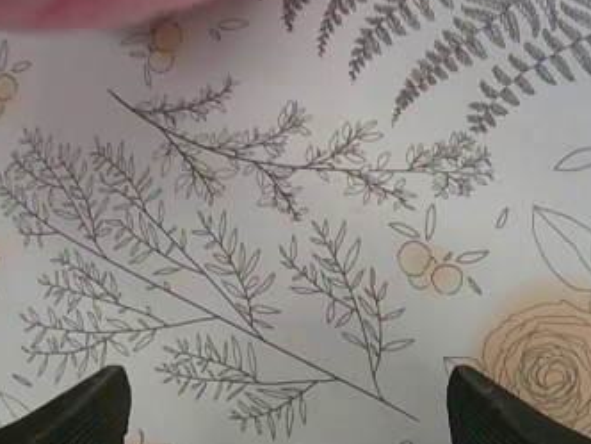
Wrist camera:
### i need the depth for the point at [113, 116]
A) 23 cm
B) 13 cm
A) 23 cm

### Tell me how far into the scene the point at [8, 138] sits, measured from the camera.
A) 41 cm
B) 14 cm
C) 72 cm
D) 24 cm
D) 24 cm

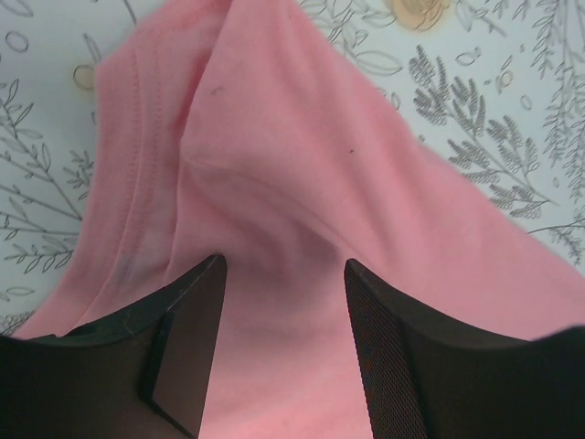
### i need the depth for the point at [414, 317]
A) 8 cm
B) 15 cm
A) 8 cm

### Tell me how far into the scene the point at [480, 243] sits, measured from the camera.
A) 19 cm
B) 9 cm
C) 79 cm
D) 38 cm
A) 19 cm

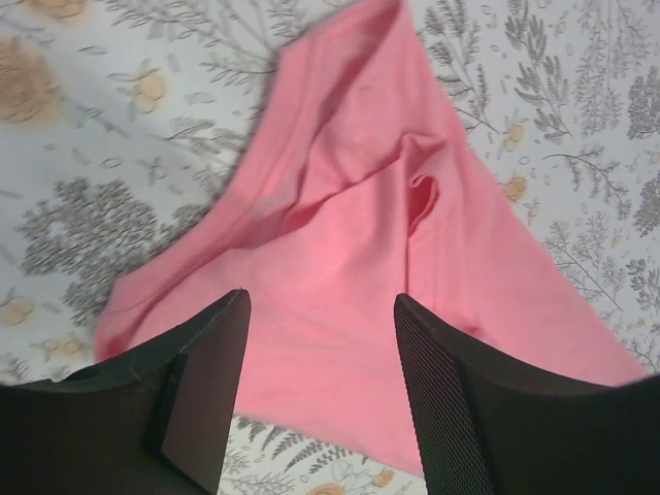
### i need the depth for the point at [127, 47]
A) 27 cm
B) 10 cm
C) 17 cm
C) 17 cm

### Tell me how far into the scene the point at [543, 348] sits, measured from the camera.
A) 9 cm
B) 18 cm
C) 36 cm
C) 36 cm

